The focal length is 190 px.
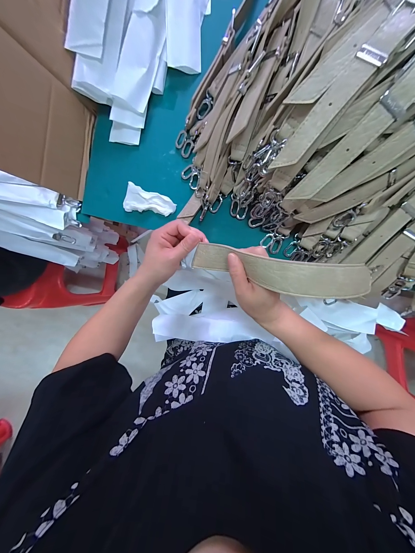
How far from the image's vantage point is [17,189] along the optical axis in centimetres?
35.8

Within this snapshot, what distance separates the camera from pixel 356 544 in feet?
0.414

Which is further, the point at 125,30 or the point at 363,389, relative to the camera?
the point at 125,30

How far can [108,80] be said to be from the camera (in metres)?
0.316

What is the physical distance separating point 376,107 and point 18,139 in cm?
43.4

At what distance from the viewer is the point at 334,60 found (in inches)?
7.63

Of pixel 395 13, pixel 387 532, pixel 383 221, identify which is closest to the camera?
pixel 387 532

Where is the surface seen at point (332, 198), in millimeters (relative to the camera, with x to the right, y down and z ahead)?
(159, -99, 246)

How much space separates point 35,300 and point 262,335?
2.643ft

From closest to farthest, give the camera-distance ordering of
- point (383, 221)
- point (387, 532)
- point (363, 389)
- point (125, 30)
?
point (387, 532) → point (363, 389) → point (383, 221) → point (125, 30)

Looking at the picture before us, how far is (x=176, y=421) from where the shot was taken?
0.194m

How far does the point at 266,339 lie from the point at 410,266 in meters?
0.253

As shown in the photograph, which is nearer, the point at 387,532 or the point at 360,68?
the point at 387,532

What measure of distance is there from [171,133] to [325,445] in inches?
18.86

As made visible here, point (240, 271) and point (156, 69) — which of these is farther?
point (156, 69)

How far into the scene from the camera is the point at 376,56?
0.170 meters

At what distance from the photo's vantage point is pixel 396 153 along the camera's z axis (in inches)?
7.97

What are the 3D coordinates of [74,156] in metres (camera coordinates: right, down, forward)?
(-0.238, -0.215, 0.344)

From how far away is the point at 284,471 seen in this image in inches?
6.46

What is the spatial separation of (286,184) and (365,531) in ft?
1.019

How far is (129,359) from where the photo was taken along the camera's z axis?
1.157m

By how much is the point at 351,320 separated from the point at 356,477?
289 millimetres

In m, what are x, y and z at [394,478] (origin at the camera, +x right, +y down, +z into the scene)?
(0.158, 0.170, 0.163)
